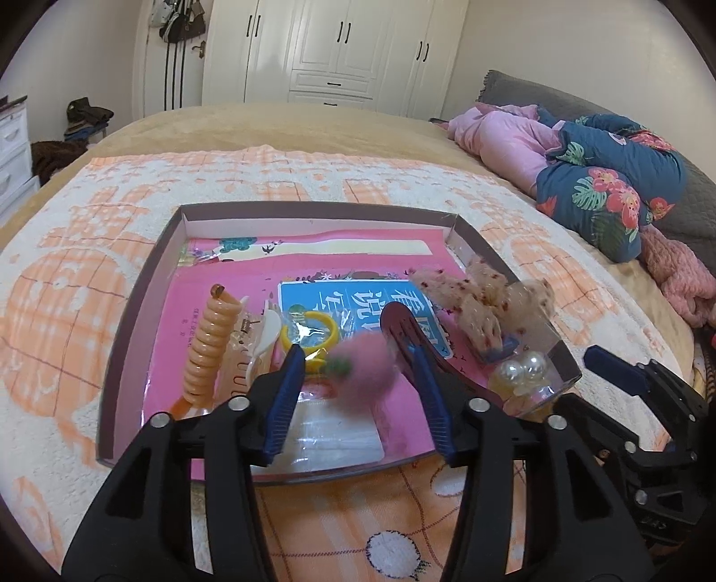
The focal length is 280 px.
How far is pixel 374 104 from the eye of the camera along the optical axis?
2.24 m

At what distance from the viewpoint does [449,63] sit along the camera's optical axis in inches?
79.70

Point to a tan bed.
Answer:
(268, 116)

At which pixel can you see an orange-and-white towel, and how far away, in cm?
(313, 179), 37.7 cm

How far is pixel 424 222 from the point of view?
0.30m

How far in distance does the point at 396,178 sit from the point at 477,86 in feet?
7.91

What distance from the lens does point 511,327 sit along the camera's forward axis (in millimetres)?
158

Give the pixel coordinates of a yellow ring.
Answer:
[313, 331]

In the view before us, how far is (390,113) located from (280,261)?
2.71m

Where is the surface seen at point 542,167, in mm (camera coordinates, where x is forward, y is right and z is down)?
(606, 526, -336)

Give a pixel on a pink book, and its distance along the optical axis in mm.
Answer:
(188, 304), 180 mm

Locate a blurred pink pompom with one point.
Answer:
[369, 365]

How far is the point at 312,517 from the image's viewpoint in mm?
98

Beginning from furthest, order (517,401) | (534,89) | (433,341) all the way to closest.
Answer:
(534,89) > (433,341) > (517,401)

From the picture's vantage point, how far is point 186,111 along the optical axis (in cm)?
91.9

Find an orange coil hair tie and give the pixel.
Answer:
(208,353)

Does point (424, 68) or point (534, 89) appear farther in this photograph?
point (424, 68)

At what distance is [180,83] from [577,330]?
11.075 feet

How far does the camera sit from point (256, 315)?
0.15 m

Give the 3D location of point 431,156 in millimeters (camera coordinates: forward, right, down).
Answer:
(703, 209, -365)

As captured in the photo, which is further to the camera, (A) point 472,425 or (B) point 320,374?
(B) point 320,374

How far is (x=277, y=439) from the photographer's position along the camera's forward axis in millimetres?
71

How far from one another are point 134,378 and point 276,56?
2628 mm
